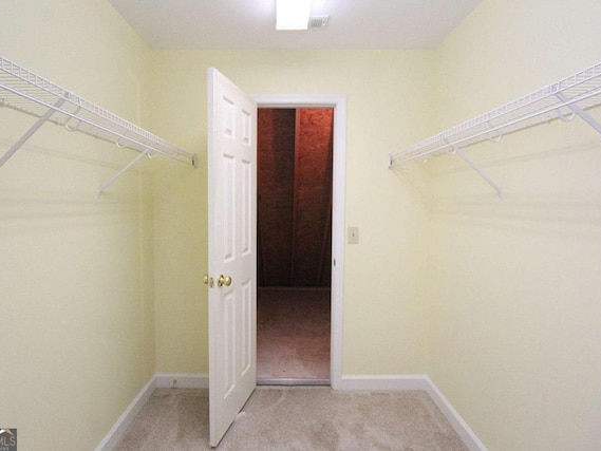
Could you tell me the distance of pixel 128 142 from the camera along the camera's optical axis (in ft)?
4.71

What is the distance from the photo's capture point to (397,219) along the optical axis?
2247 millimetres

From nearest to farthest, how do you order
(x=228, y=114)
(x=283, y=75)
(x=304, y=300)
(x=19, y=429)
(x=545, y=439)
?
1. (x=19, y=429)
2. (x=545, y=439)
3. (x=228, y=114)
4. (x=283, y=75)
5. (x=304, y=300)

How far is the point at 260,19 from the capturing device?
1.78 metres

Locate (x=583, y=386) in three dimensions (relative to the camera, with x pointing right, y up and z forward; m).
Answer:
(0.98, -0.56, 1.13)

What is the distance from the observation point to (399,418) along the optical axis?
1973mm

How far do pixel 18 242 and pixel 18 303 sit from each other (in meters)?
0.22

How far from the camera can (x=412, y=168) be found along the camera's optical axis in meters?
2.23

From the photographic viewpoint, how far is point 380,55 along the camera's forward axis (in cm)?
218

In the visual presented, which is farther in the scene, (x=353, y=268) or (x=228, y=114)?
(x=353, y=268)

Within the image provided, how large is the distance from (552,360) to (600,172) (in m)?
0.72

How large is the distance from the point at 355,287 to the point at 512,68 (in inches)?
59.9

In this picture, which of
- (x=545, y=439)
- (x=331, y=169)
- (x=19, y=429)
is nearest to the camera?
(x=19, y=429)

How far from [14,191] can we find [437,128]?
2.30 metres

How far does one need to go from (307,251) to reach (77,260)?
11.2ft

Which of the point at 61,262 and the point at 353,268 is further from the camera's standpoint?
the point at 353,268

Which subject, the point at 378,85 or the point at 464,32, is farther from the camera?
the point at 378,85

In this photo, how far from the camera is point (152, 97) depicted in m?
2.11

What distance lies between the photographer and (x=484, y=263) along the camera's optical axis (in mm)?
1660

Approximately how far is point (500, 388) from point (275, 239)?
319 cm

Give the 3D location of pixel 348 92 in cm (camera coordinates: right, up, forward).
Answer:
(33, 93, 218)

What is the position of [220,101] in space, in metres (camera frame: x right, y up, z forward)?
(-0.42, 0.64, 1.60)

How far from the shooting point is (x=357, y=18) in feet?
5.89
